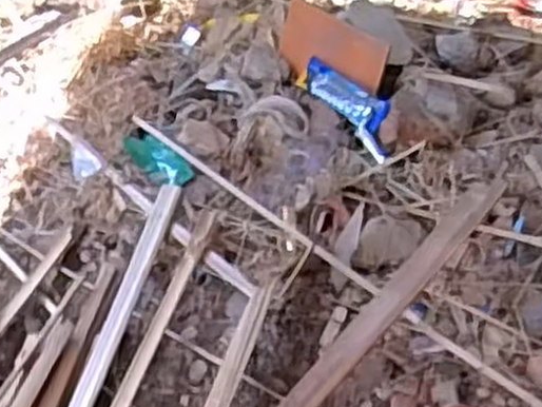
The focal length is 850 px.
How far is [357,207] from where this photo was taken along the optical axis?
1.06 m

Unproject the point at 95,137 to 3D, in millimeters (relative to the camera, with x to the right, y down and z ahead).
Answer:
(-243, -92, 1195)

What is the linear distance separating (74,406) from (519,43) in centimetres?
81.0

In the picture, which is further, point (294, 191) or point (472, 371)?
point (294, 191)

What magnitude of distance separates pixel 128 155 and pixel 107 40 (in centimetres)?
24.5

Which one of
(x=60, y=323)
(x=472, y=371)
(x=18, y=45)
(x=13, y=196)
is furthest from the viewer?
(x=18, y=45)

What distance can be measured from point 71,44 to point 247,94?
1.010 feet

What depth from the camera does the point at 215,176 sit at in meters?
1.13

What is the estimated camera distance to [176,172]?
1.14 metres

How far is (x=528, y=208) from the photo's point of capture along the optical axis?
1.04 m

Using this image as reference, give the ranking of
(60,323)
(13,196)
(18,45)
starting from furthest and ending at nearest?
(18,45) → (13,196) → (60,323)

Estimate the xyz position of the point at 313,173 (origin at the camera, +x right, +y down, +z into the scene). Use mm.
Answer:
(56, -39, 1100)

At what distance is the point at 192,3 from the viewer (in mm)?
1460

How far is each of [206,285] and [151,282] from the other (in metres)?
0.07

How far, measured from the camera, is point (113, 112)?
1210 millimetres

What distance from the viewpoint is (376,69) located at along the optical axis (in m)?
1.13

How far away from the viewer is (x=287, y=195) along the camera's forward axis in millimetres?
1088

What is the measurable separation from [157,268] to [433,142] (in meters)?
0.39

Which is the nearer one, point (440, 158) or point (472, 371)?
point (472, 371)

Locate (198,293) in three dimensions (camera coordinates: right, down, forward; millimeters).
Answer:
(-88, 110, 1052)

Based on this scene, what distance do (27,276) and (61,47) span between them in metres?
0.40

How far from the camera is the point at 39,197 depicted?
3.869 ft
